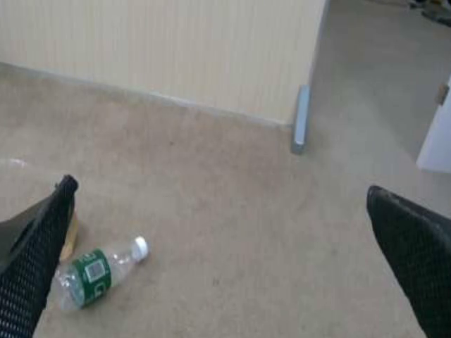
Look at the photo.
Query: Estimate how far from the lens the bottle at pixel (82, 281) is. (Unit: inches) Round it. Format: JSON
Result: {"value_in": 22}
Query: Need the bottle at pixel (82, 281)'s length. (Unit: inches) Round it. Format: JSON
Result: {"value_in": 7}
